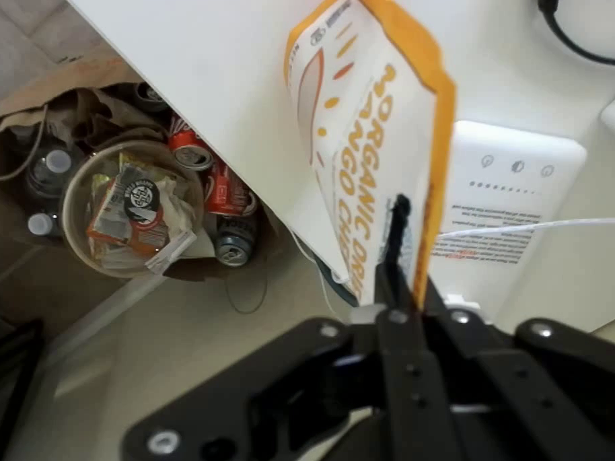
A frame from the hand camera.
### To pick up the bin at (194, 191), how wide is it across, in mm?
The bin at (194, 191): about 195 millimetres.

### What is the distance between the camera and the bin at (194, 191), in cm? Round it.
The depth is 73 centimetres.

